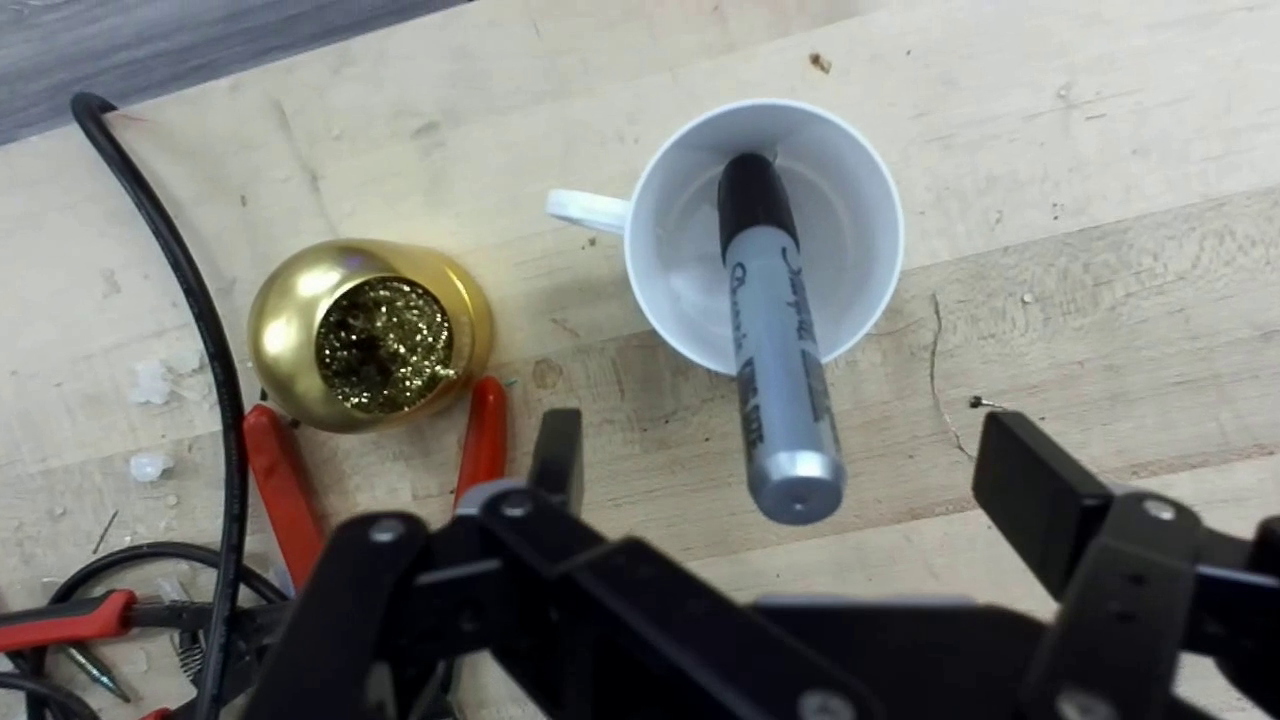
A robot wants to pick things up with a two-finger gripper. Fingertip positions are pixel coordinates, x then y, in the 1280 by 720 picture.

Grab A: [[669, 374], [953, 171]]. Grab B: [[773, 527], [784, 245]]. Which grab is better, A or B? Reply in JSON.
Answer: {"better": "B", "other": "slips"}

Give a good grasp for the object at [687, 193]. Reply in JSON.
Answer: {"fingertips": [[627, 318], [893, 153]]}

